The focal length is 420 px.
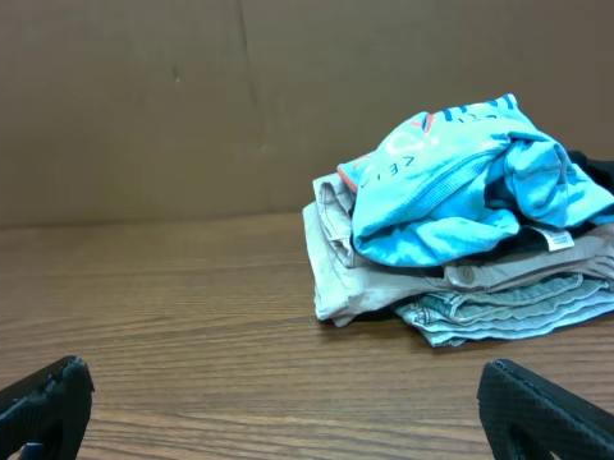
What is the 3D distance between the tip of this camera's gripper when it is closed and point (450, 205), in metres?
0.263

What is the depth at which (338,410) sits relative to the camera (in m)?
0.307

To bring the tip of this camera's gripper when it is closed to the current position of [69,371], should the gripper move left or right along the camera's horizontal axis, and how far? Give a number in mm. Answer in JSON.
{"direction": "left", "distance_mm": 44}

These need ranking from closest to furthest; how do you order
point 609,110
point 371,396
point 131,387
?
point 371,396 < point 131,387 < point 609,110

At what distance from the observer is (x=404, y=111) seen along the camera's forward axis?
560mm

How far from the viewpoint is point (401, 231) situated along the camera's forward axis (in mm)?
340

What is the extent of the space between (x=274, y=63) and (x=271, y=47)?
0.062 ft

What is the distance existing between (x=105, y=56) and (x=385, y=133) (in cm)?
39.4

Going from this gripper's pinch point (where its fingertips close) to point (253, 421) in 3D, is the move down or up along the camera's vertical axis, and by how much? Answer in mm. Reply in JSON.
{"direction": "down", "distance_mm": 107}

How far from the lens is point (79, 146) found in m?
0.613

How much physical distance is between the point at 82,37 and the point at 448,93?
1.597 feet

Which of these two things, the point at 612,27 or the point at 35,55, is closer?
the point at 612,27

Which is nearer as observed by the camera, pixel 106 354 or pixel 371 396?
pixel 371 396

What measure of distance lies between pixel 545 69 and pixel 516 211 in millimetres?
299

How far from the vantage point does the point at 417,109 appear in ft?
1.827

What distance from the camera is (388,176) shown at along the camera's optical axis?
371 mm

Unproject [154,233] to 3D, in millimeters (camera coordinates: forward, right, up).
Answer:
(629, -237, -5)

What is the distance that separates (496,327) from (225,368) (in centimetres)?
23.1

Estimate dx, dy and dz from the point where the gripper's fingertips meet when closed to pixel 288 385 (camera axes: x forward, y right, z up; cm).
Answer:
(23.8, -1.0, -9.0)

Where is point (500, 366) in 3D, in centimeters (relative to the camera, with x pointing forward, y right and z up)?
(9.0, 4.1, -2.9)

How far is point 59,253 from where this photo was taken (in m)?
0.599

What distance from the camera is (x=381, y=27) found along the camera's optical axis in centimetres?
50.9

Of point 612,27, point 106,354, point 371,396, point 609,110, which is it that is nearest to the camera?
point 371,396

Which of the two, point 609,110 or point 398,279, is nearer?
point 398,279

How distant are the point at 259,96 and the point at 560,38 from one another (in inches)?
14.77

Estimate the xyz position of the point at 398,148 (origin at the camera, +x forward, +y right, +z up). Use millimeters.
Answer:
(398, 86, 77)

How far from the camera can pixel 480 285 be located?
348 millimetres
